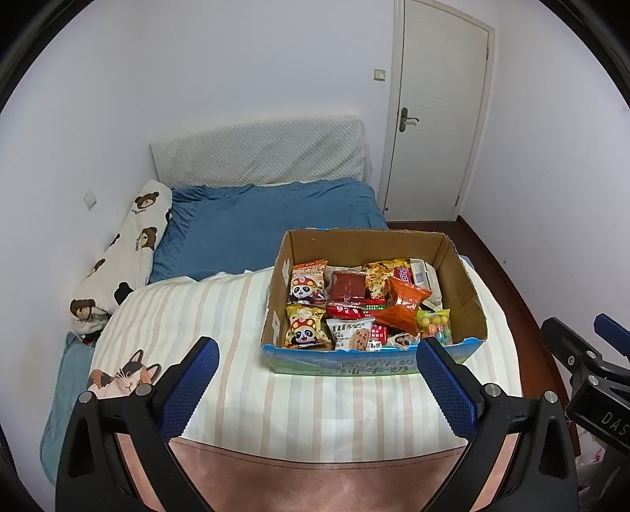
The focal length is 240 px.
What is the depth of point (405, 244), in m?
0.478
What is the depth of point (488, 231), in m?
1.731
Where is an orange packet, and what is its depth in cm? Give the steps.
Position in the image: (403, 309)
Edges: (394, 327), (410, 283)
Apparent span = sqrt((410 - 394)^2 + (327 - 283)^2) = 47 px
True span: about 8.0 cm
Distance = focal length * true span / apparent span = 240 * 8.0 / 47 = 40.9 cm
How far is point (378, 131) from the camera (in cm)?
153.1
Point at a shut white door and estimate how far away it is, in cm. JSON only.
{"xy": [437, 118], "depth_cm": 141.7}
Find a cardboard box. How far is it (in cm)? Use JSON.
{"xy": [460, 271], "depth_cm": 39.8}
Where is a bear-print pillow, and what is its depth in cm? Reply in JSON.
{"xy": [122, 260], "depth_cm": 89.1}
